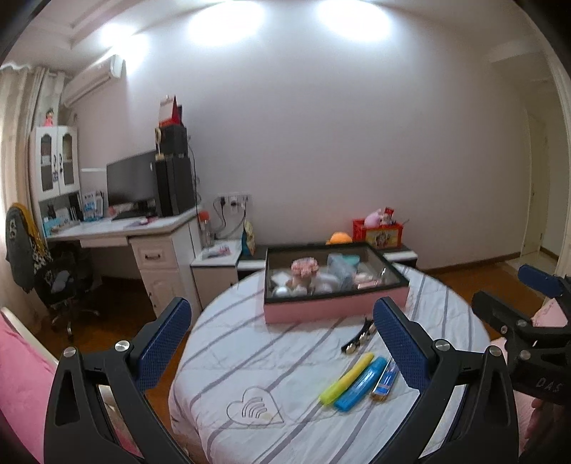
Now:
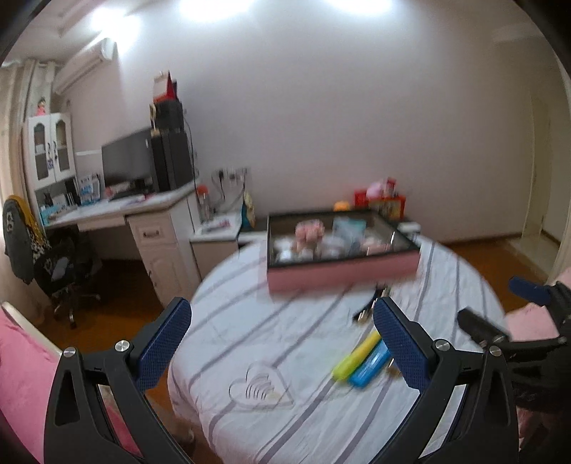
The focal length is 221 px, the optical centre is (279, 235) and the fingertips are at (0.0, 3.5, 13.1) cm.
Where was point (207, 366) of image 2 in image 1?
[207, 388]
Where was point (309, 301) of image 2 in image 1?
[303, 332]
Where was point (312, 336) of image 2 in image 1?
[303, 365]
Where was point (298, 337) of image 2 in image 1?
[290, 365]
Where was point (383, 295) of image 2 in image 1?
[371, 327]
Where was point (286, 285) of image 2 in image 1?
[281, 318]
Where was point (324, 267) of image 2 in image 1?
[318, 301]
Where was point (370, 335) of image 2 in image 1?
[357, 363]
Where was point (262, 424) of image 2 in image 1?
[256, 439]
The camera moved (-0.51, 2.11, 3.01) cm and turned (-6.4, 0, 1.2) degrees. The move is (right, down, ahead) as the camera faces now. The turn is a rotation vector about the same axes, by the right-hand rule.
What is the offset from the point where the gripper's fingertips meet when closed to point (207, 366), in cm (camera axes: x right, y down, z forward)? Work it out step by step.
Match in image 1: (207, 388)
Lens distortion: too large to triangulate
Depth ≈ 22.4 cm
Right of the camera ≈ -8.8 cm
Down from the camera ≈ 16.1 cm
Offset = (right, down, depth) - fingertips = (-8.8, 16.1, 22.4) - (0.0, 3.5, 13.1) = (-8.8, 12.6, 9.3) cm
If I closed now, would that point be between the fingertips? no
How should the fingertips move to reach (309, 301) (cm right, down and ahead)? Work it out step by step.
Match in image 1: (303, 332)
Lens distortion: small
With the camera's turn undone = (303, 332) rotated by (6.4, 0, -1.2) degrees = (304, 303)
Parallax in x = 304 - 309 = -5 px, too small to triangulate
Depth ≈ 33.3 cm
Right of the camera ≈ 4.7 cm
Down from the camera ≈ 10.3 cm
Offset = (right, down, depth) - fingertips = (4.7, 10.3, 33.3) - (0.0, 3.5, 13.1) = (4.7, 6.8, 20.2) cm
If I closed now, would that point be between the fingertips? no
